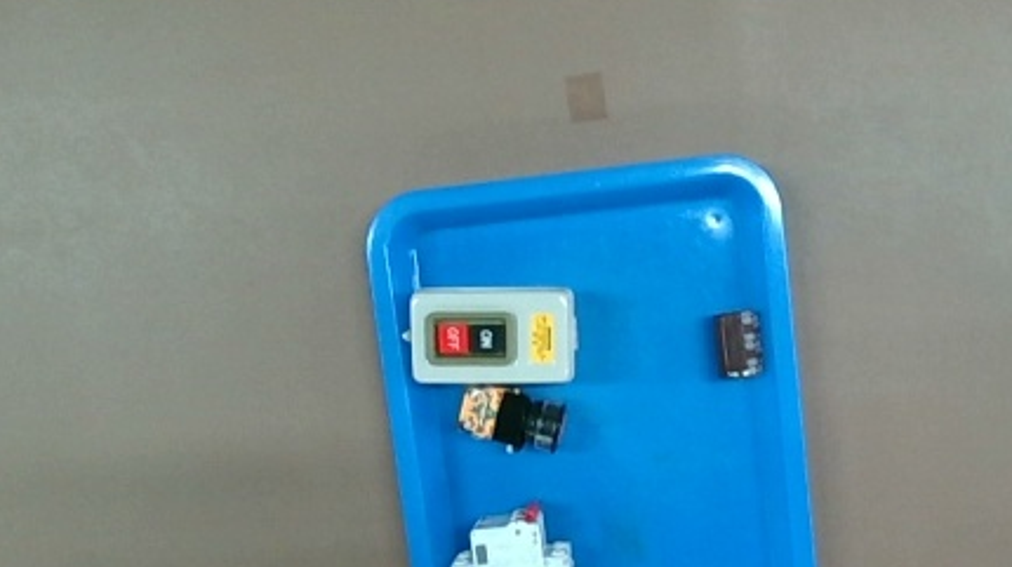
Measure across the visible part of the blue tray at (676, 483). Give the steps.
Actual span ≈ 26.1 cm
Edges: (394, 448), (798, 401)
Span in pixels = √((798 − 394)² + (448 − 401)²) = 407 px
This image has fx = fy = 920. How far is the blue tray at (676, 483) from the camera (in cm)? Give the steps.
Distance from the camera = focal length × actual span / span in pixels = 920 × 26.1 / 407 = 59.0 cm
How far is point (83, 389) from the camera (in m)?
0.62
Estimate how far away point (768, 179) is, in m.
0.57
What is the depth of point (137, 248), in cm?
60.4
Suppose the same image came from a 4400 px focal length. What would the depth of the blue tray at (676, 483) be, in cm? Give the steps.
Distance from the camera = focal length × actual span / span in pixels = 4400 × 26.1 / 407 = 282.2 cm
